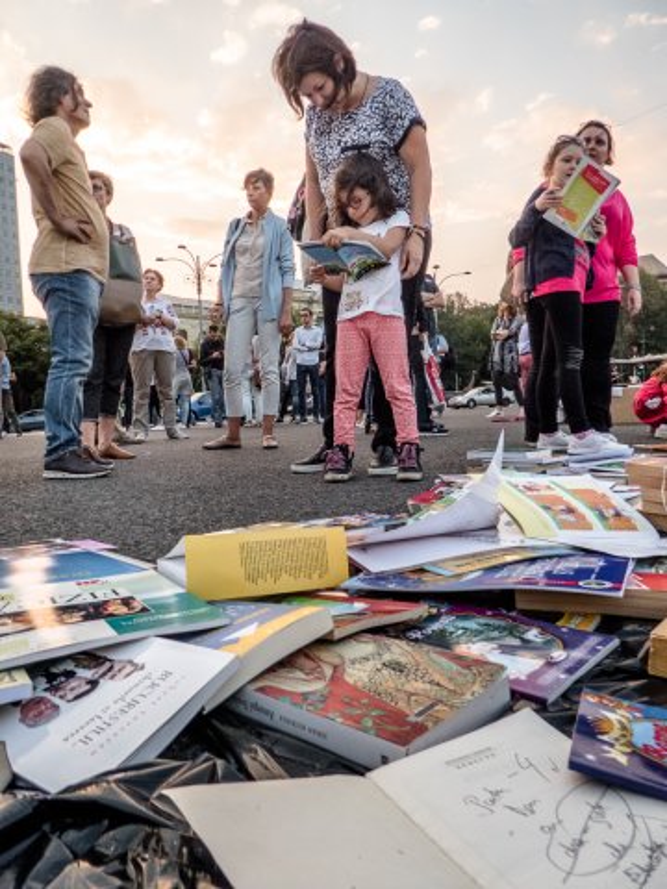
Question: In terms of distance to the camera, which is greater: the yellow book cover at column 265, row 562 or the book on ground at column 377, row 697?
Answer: It's the yellow book cover.

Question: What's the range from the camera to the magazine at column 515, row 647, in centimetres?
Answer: Roughly 88.0 cm from the viewpoint.

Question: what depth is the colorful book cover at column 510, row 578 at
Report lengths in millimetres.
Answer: Maybe 989 mm.

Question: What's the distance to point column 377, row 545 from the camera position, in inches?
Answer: 43.7 in, roughly.

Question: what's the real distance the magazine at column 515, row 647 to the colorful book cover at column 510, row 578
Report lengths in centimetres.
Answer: It comes to 11.7 cm.

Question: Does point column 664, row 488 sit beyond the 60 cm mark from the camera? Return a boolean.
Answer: True

